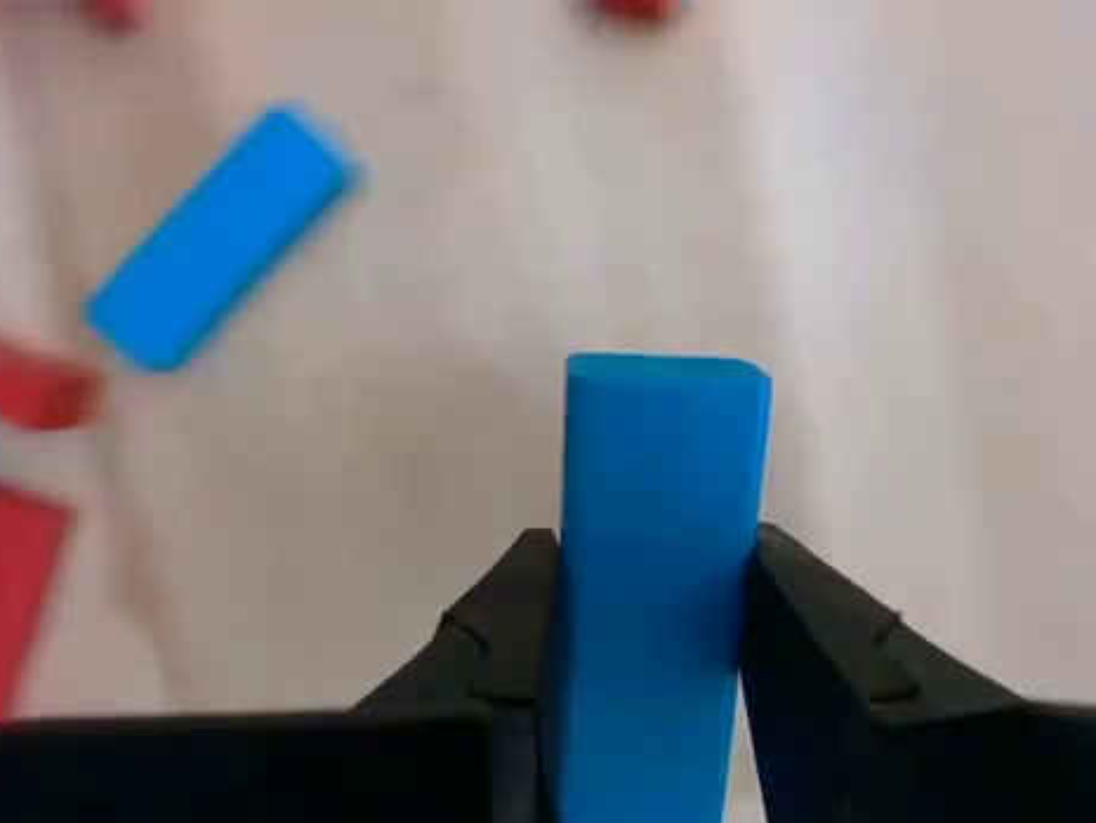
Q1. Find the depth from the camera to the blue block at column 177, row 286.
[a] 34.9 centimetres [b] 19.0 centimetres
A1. [b] 19.0 centimetres

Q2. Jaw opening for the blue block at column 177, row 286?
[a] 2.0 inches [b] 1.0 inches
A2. [b] 1.0 inches

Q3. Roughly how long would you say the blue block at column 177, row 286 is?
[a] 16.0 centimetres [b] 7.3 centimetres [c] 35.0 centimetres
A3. [b] 7.3 centimetres

